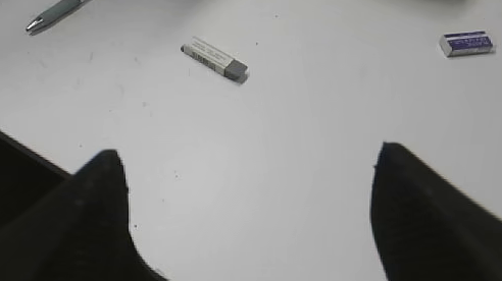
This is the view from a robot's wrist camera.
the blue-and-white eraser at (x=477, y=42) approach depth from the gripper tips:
32.7 cm
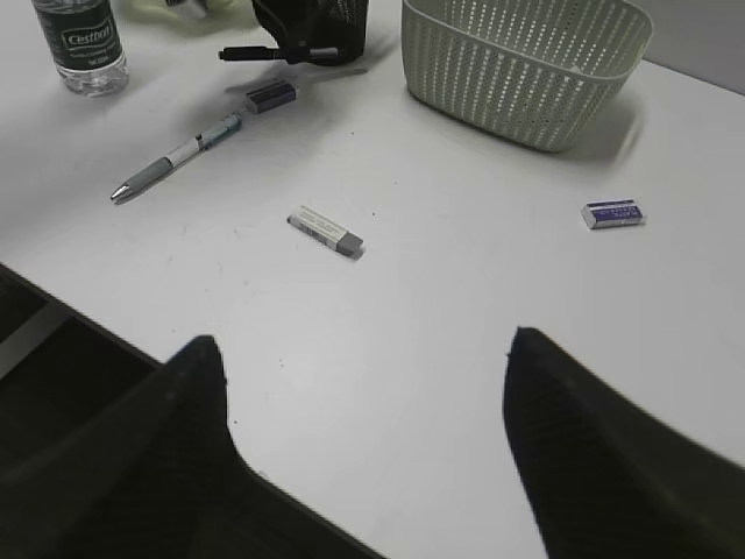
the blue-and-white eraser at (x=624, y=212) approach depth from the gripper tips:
33.5 cm
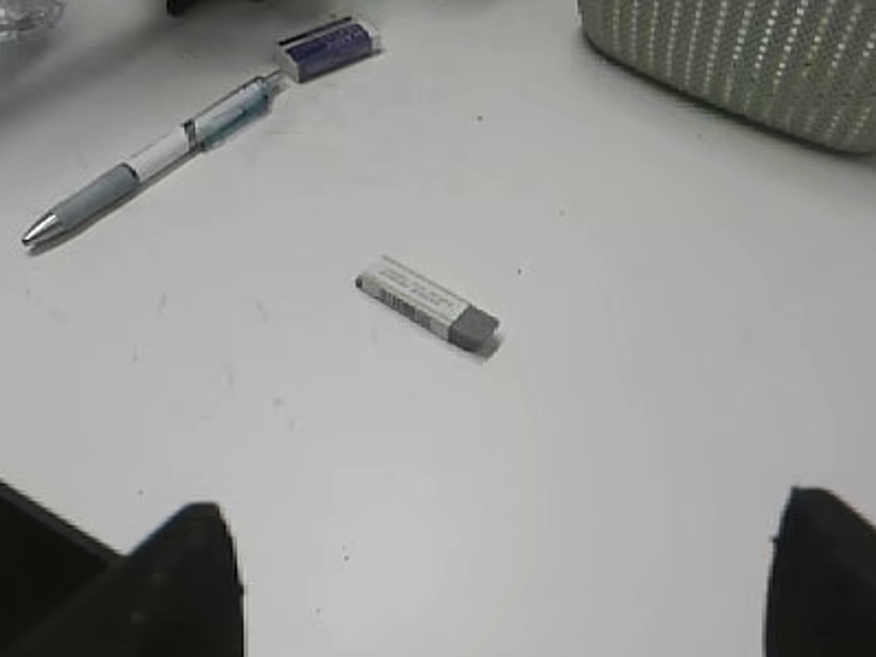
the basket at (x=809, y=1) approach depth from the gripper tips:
36.6 cm
